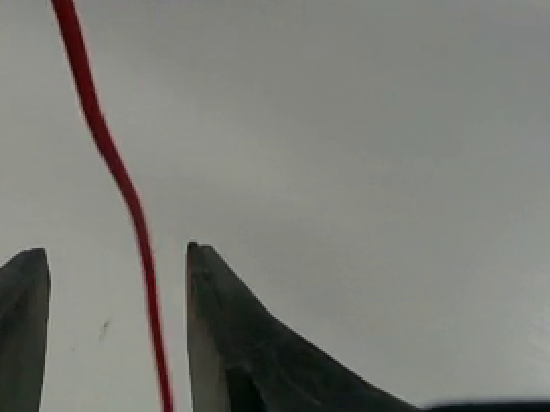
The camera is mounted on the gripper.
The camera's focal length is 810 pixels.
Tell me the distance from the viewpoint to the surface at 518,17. The distance between the lens and the surface at 518,17 is 41.0 centimetres.
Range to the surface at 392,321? In this image, the depth of the surface at 392,321 is roughly 37.1 centimetres.
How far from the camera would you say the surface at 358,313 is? The z-distance from the camera to the surface at 358,313 is 37.5 centimetres.
